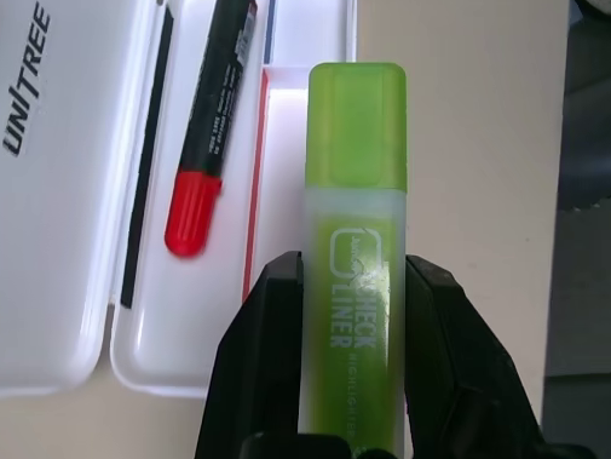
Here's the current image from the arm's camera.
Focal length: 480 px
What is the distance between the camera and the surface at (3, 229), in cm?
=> 14.7 centimeters
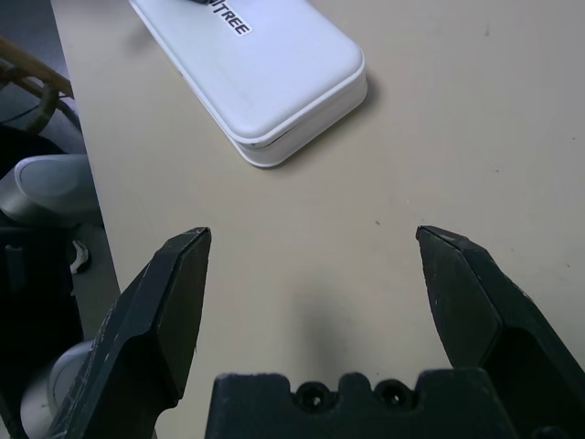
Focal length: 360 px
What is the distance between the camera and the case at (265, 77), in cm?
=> 20.3 centimeters
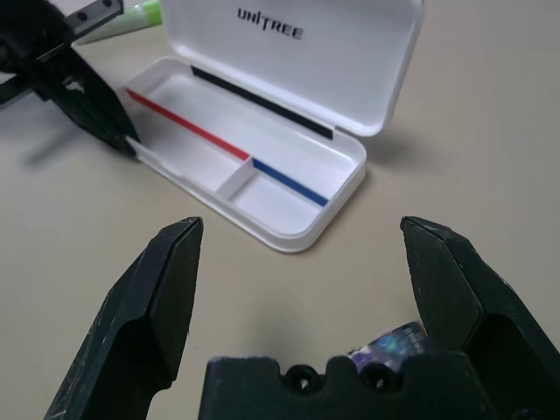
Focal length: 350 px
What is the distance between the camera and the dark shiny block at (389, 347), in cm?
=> 15.5 centimeters
